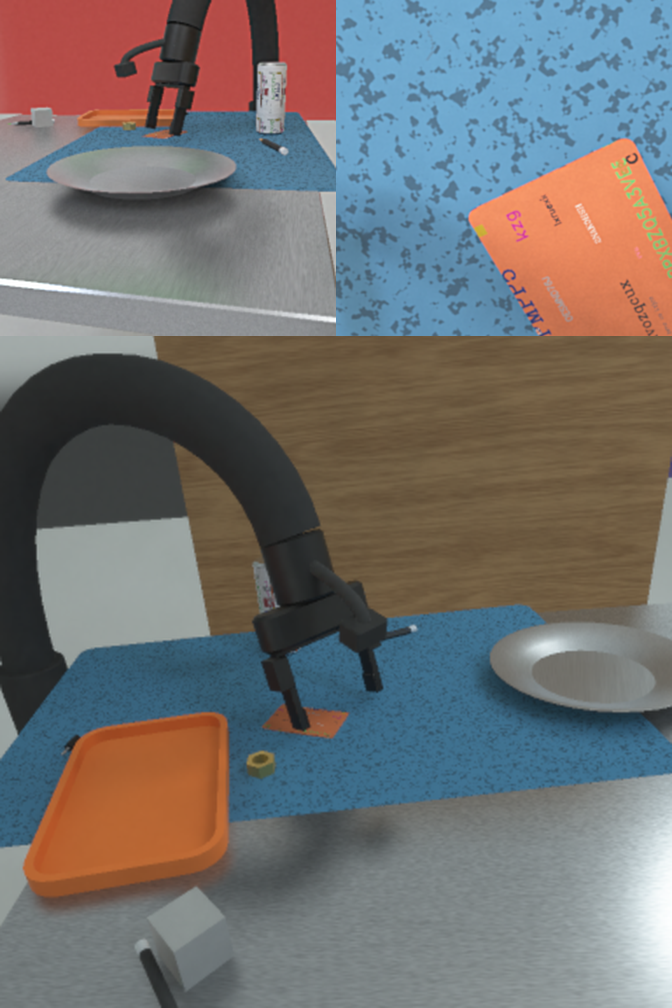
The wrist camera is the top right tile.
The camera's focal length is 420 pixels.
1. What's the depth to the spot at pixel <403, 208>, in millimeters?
132 millimeters, roughly.
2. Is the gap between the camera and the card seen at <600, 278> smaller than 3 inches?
no
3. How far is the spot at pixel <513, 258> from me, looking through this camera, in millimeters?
It's roughly 133 millimeters from the lens.
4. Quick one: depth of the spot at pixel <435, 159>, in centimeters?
Looks like 13 centimeters.
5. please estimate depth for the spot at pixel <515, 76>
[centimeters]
11 centimeters from the camera.
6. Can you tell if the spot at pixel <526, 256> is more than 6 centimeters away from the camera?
yes
